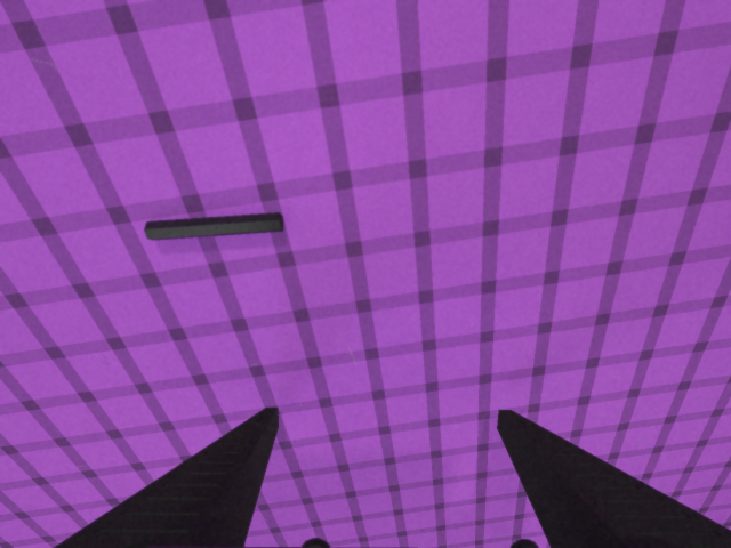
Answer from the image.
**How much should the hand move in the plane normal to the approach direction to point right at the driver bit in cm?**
Roughly 4.8 cm to the left and 6.9 cm up.

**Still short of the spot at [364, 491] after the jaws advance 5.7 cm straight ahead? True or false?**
False

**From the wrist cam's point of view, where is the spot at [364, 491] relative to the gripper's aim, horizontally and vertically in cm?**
About 0.8 cm to the left and 5.4 cm down.

